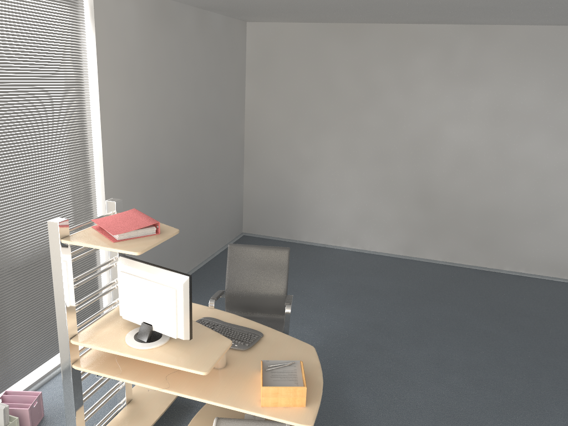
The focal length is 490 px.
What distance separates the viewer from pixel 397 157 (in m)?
6.40

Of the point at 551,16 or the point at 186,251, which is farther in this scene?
the point at 186,251

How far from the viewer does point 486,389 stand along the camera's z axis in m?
3.91

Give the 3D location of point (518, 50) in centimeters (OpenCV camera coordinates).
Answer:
(271, -188, 568)

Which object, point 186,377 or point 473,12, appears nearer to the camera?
point 186,377

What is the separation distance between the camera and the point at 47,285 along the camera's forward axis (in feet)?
12.4

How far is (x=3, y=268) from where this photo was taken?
337cm

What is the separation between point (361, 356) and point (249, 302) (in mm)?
1194

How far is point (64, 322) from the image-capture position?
2.68 m

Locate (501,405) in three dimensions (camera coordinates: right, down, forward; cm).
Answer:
(164, 146, 372)

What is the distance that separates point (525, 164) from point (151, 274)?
16.4 ft

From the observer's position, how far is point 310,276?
5.95 m

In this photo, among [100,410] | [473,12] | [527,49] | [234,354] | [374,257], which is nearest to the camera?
[234,354]

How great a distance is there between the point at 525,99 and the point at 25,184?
5321 mm

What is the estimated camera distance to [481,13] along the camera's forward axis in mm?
4766

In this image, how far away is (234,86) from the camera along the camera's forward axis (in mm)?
6454

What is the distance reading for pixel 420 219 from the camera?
651 centimetres

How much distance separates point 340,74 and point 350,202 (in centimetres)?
170

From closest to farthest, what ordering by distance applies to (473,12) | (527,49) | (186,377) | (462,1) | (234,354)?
(186,377) → (234,354) → (462,1) → (473,12) → (527,49)

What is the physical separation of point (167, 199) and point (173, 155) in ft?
1.57

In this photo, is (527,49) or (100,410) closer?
(100,410)

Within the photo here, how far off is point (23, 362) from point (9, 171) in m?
1.42

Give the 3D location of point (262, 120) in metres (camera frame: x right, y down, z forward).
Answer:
(-0.31, -1.29, 6.85)
